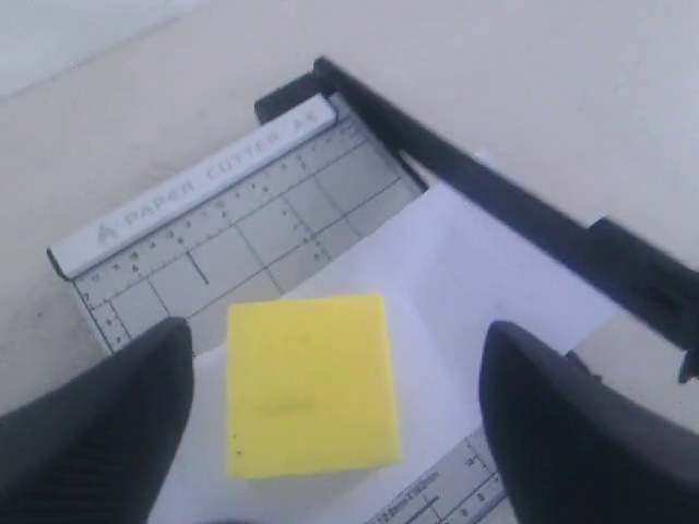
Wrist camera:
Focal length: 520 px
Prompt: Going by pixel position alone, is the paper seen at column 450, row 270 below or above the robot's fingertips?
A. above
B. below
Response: A.

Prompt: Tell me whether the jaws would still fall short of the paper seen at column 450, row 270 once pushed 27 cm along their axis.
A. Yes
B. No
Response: B.

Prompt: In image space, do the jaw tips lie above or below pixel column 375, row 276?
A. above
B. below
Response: B.

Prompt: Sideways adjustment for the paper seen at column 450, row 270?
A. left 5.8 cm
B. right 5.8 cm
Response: B.

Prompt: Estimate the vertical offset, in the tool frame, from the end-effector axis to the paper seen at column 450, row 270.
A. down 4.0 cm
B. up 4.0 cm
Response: A.

